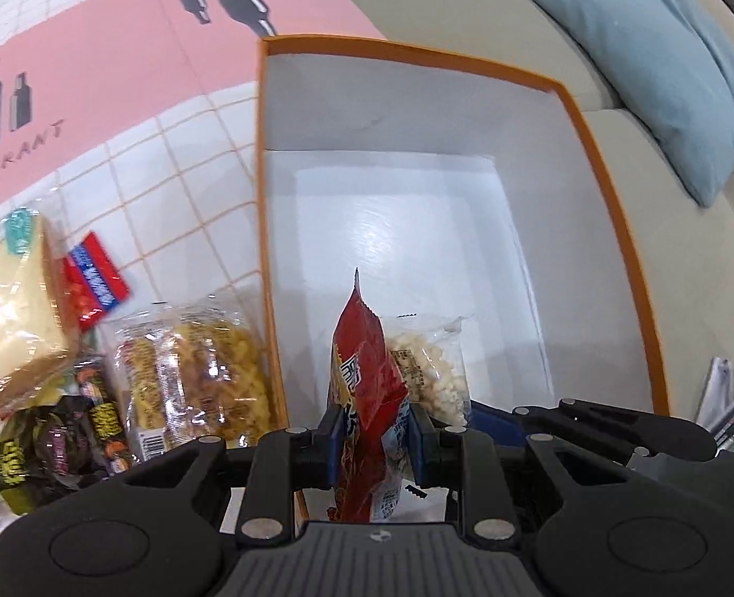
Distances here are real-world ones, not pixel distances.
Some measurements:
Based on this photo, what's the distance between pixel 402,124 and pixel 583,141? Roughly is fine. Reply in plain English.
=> The actual distance between pixel 402,124 and pixel 583,141 is close to 13 cm.
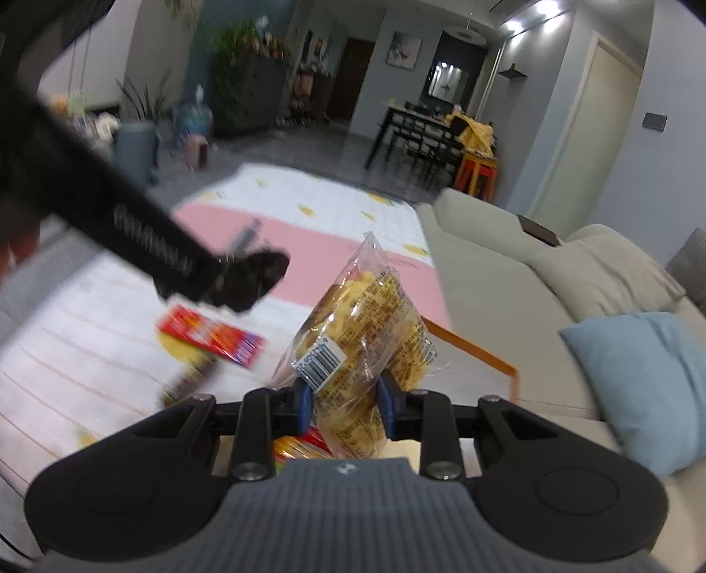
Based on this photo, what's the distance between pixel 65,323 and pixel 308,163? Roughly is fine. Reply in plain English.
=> The actual distance between pixel 65,323 and pixel 308,163 is close to 281 cm.
